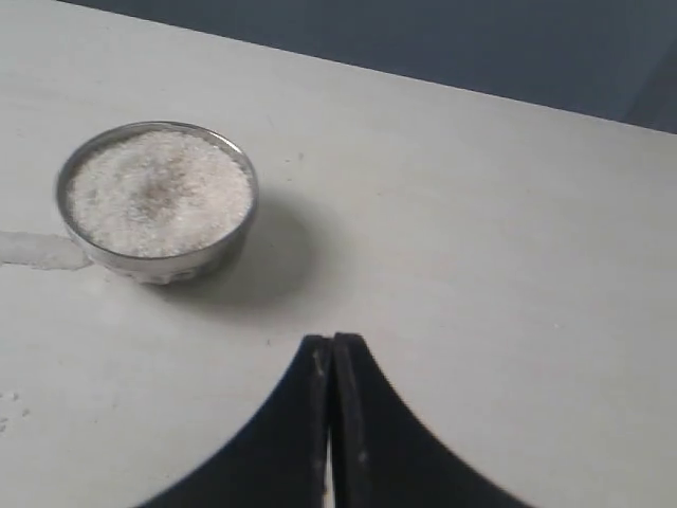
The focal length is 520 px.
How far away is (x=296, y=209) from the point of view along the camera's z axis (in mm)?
468

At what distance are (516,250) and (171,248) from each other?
0.302 metres

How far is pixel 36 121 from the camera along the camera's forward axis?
0.488m

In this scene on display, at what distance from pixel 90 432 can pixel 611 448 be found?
34.8cm

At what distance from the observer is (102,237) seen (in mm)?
346

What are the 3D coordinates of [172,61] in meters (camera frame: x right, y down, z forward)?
(-0.180, -0.187, 0.579)

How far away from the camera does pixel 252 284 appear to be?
410mm

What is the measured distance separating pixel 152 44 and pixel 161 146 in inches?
9.49

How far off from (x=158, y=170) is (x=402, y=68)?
1.954 ft

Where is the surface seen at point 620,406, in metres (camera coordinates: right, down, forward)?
(0.210, 0.130, 0.390)

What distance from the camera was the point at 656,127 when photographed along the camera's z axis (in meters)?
0.904

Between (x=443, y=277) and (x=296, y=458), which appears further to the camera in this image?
(x=443, y=277)

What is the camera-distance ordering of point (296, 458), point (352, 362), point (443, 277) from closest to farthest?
point (296, 458)
point (352, 362)
point (443, 277)

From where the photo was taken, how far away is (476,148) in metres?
0.564

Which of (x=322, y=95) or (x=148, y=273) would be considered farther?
(x=322, y=95)

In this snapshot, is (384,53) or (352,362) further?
(384,53)

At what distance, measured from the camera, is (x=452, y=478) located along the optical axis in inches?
2.58

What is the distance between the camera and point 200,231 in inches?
14.34

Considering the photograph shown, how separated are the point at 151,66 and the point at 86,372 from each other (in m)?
0.352

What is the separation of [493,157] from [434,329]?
0.235m

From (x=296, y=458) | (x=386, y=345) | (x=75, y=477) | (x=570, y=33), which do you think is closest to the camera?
(x=296, y=458)

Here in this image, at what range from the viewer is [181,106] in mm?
534

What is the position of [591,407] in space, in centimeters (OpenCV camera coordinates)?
(18.7, 12.9, 38.6)
